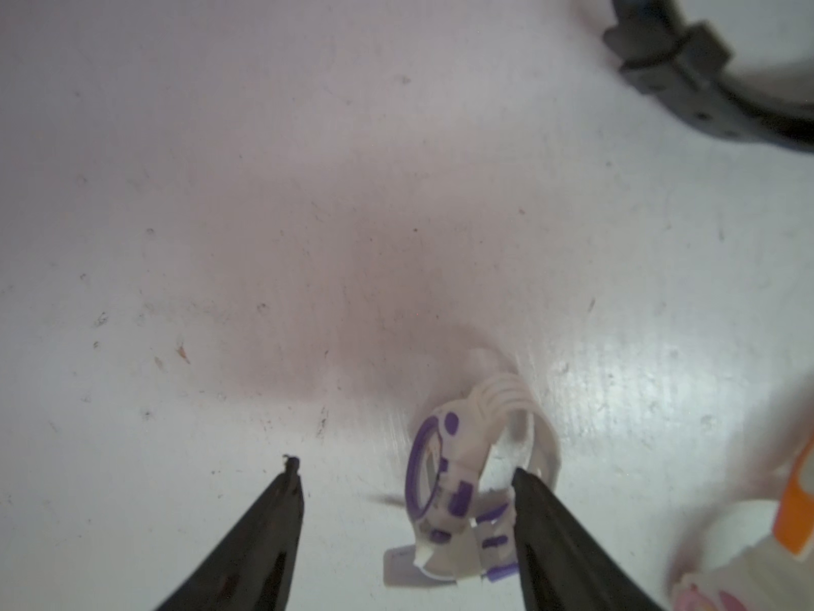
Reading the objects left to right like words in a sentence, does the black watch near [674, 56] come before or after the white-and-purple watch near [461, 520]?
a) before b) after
b) after
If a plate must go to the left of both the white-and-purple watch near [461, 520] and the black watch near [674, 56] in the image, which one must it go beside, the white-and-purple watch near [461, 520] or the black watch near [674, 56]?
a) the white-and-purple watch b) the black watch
a) the white-and-purple watch
